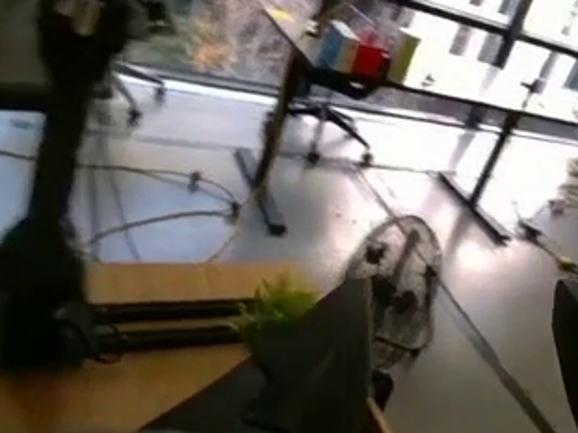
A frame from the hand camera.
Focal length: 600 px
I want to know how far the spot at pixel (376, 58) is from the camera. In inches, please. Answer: Roughly 98.3 in.
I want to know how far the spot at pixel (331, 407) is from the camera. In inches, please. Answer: Roughly 2.9 in.
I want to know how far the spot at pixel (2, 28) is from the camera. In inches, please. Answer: Roughly 49.1 in.
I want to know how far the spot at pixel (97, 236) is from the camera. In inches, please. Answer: Roughly 98.2 in.
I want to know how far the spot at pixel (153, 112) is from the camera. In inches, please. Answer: Roughly 142.3 in.
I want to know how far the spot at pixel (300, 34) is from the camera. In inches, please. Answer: Roughly 107.8 in.
